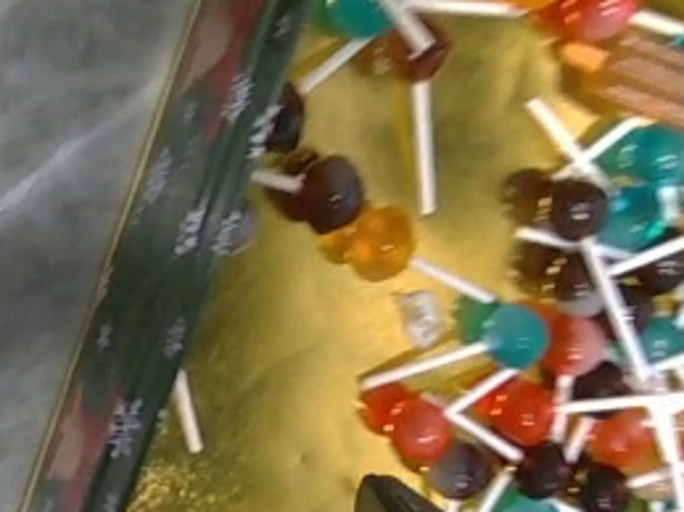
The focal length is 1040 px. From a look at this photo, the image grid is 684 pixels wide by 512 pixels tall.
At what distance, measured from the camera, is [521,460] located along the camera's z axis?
248mm

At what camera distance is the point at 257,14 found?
6.63 inches

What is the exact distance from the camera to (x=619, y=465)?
0.257m

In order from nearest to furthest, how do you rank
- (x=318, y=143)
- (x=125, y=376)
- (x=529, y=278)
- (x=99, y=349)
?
(x=125, y=376) < (x=99, y=349) < (x=318, y=143) < (x=529, y=278)

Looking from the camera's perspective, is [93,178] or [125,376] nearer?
[125,376]

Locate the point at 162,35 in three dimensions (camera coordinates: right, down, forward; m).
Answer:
(-0.035, -0.043, 0.204)

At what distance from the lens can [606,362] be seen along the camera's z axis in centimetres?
25.0

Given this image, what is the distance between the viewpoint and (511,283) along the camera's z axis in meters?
0.243

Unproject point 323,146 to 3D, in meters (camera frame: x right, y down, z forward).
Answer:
(-0.004, -0.022, 0.218)

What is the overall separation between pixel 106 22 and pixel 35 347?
66 mm

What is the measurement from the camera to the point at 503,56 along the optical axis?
0.755 feet

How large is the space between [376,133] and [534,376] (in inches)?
2.78

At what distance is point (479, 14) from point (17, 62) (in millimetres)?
94

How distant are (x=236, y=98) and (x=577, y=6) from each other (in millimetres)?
92

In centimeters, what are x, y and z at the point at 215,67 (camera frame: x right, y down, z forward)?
(-2.2, -3.2, 18.2)

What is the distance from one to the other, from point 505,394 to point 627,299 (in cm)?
3.4

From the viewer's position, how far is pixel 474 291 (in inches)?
9.36

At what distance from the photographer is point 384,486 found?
136 mm

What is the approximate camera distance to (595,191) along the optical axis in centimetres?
23.7

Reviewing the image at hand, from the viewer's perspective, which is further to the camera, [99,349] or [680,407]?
[680,407]

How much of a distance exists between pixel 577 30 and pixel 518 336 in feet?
0.215

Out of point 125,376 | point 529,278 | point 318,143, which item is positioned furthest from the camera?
point 529,278

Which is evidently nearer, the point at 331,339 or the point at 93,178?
the point at 93,178
